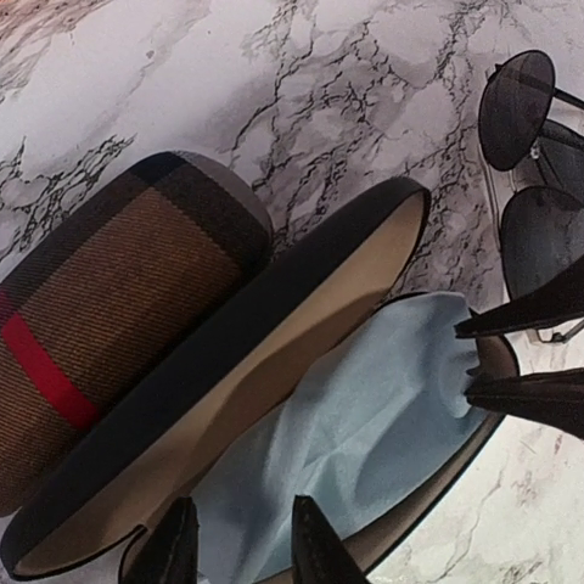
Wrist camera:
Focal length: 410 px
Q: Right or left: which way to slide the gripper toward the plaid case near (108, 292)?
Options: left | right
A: left
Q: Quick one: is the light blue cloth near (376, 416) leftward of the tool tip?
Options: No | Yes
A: No
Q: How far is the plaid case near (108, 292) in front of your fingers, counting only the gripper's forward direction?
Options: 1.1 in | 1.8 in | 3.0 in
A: 1.8 in
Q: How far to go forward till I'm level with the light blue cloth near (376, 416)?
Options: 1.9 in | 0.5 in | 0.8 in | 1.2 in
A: 1.2 in
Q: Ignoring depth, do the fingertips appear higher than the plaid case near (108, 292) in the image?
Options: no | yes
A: no
